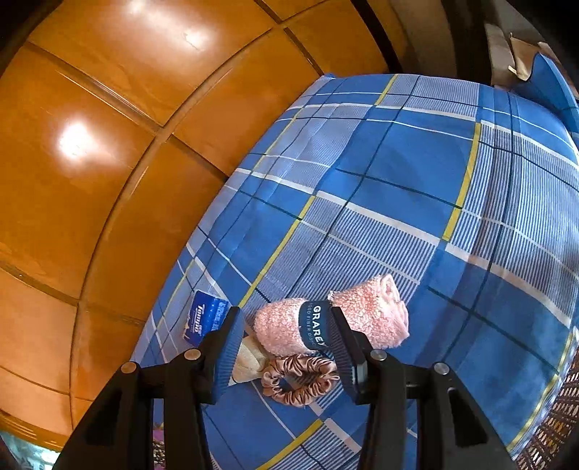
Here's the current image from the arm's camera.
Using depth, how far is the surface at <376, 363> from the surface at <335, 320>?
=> about 34 mm
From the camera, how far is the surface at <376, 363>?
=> about 70 mm
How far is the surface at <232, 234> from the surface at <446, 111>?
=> about 348 mm
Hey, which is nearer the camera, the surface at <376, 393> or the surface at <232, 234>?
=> the surface at <376, 393>
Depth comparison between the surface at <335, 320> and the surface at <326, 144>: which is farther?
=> the surface at <326, 144>
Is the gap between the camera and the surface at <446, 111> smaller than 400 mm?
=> yep
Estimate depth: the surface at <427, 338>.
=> about 131 mm
